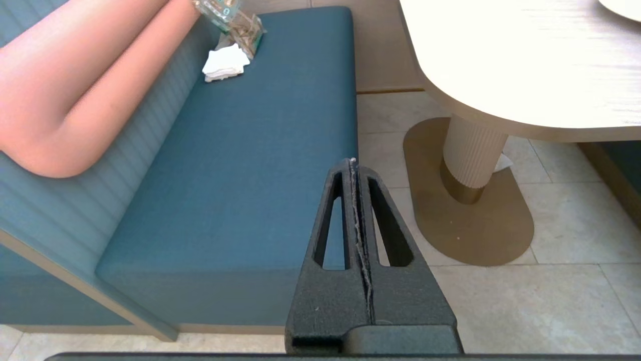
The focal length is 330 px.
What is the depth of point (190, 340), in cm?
95.9
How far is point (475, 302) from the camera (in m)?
0.983
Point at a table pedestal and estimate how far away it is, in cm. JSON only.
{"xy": [474, 222], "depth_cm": 115.6}
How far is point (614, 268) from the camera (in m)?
1.020
